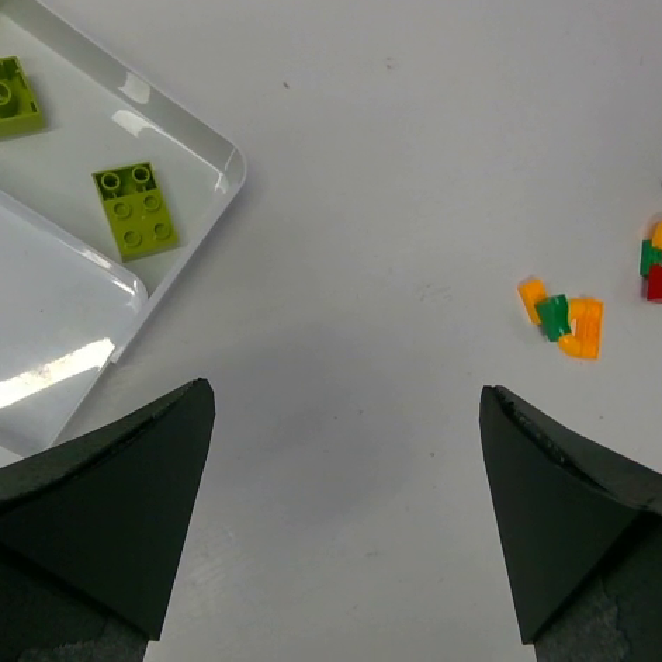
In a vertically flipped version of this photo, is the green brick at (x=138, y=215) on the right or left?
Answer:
Left
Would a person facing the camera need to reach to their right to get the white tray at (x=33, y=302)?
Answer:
Yes
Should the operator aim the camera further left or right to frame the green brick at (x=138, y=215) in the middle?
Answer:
Left
